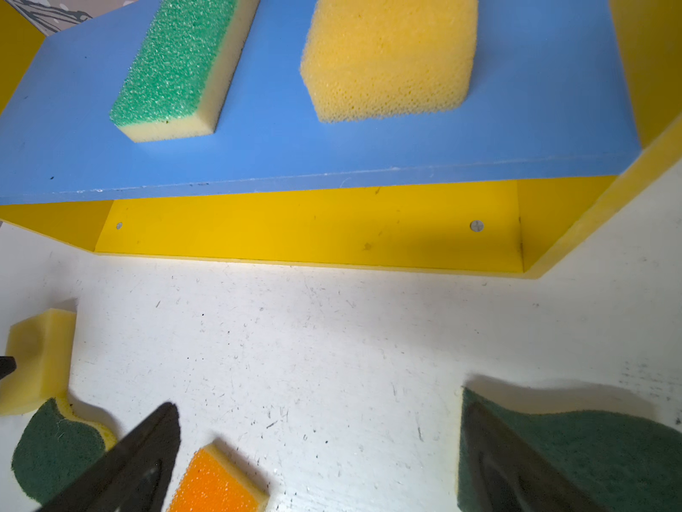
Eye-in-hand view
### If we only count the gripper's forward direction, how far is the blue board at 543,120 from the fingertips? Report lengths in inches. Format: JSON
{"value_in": 2.2}

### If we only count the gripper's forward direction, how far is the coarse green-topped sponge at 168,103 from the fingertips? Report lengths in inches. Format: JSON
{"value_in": 4.8}

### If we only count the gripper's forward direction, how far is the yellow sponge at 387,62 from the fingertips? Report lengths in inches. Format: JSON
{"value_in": 2.8}

